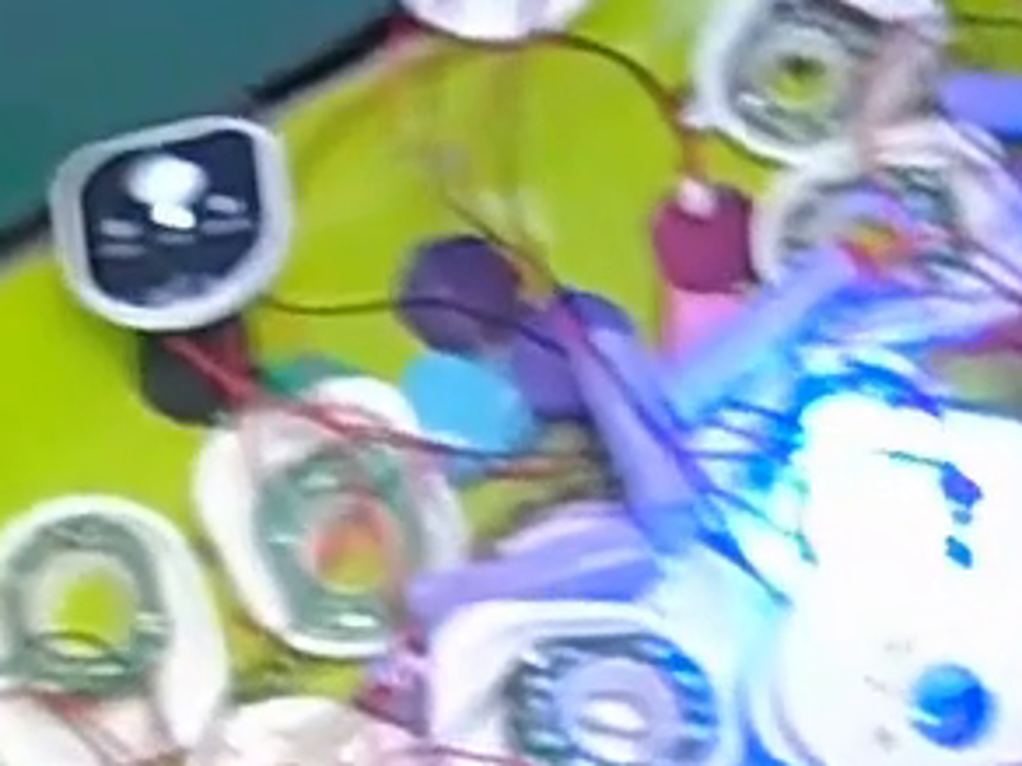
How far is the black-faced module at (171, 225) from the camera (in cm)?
44.4
